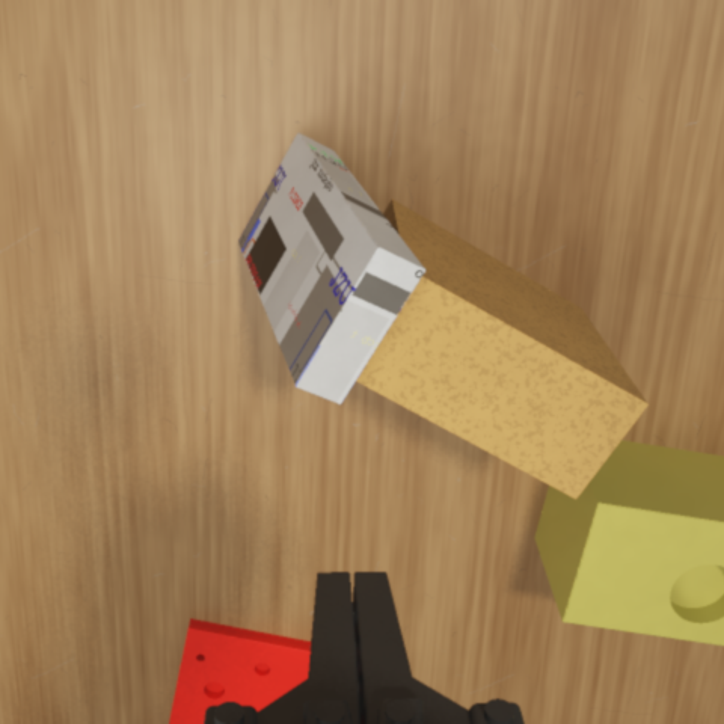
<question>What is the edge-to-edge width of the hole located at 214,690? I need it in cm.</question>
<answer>1.1 centimeters</answer>
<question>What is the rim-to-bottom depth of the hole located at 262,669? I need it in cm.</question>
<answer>0.4 centimeters</answer>
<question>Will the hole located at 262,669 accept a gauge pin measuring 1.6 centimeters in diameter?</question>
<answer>no</answer>
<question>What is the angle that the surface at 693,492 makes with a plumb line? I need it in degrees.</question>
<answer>0 degrees</answer>
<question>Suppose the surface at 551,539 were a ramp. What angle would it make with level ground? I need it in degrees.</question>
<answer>90 degrees</answer>
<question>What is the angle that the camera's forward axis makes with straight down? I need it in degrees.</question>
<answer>22 degrees</answer>
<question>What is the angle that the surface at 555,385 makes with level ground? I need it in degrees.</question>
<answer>0 degrees</answer>
